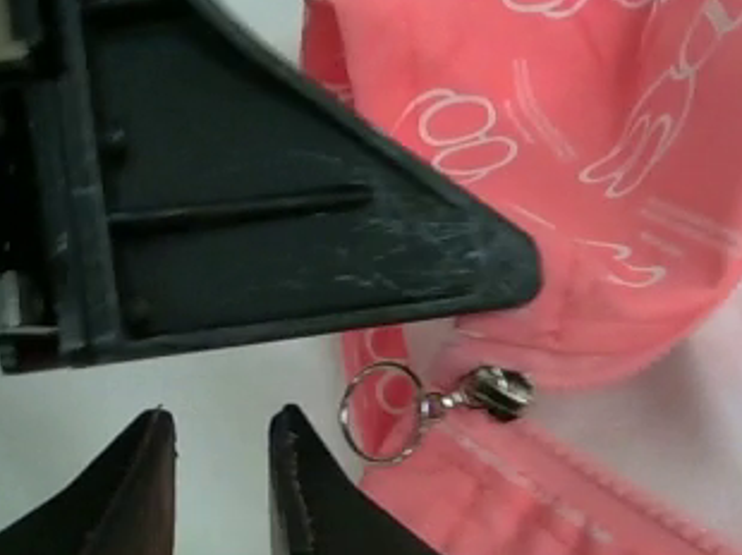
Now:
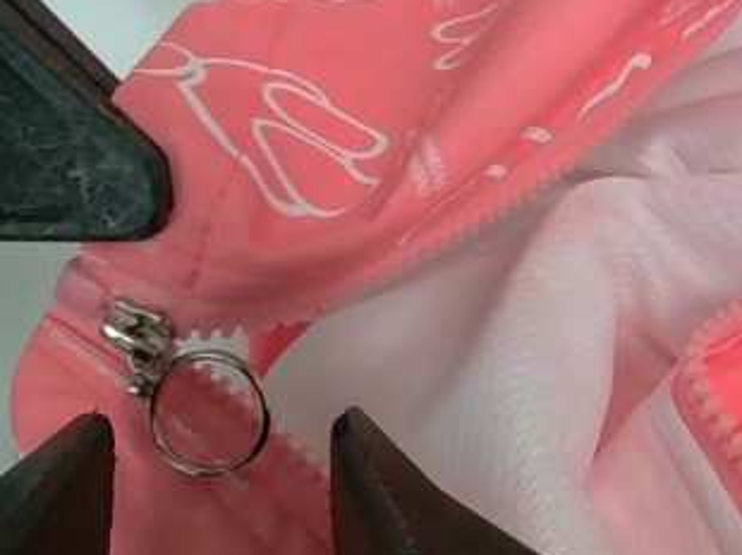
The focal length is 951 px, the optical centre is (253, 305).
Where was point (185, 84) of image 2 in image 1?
moved
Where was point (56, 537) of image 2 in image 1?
on the gripper
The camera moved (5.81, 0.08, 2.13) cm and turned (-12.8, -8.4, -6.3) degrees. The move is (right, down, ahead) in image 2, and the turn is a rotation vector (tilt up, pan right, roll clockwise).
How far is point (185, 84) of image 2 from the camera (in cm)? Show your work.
Match in image 1: it moved, so can't triangulate
Estimated depth ≈ 13.9 cm
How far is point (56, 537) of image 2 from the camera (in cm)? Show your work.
Match in image 1: it moves with the camera, so can't triangulate
Estimated depth ≈ 10.1 cm
